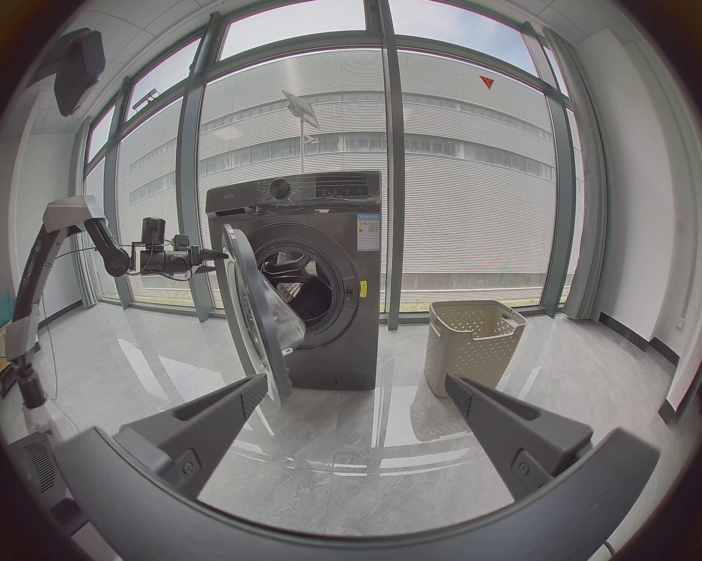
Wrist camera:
Estimate the camera's range to the surface at x=456, y=348. Roughly is fine.
23 inches
Which lies at the greater depth: the surface at x=309, y=210 or the surface at x=343, y=131?
The surface at x=343, y=131
Which of the basket located at x=472, y=343 and the surface at x=520, y=231 is at the front, depth-wise?
The basket located at x=472, y=343
